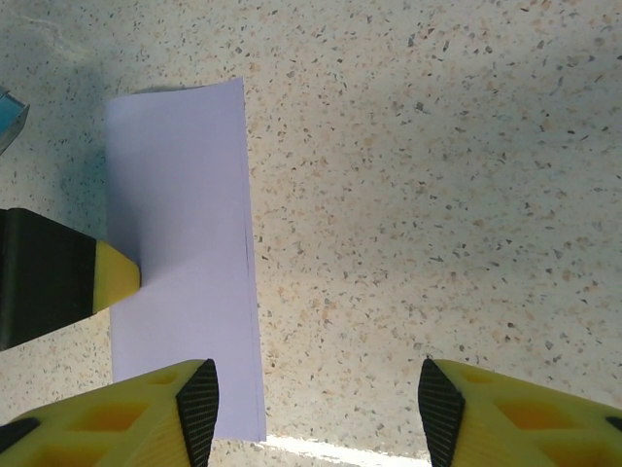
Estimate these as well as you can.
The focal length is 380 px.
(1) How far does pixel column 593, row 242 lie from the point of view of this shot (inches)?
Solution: Its depth is about 5.5 in.
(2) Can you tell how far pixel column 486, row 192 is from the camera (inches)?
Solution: 6.2 in, roughly.
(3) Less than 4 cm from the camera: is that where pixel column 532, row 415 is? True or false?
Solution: false
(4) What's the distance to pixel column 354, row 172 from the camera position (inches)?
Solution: I'd say 7.1 in.
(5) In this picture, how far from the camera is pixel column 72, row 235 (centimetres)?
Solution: I'd say 17.7 cm.
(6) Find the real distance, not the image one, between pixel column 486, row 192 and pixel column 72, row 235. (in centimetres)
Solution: Straight line: 18.6 cm.
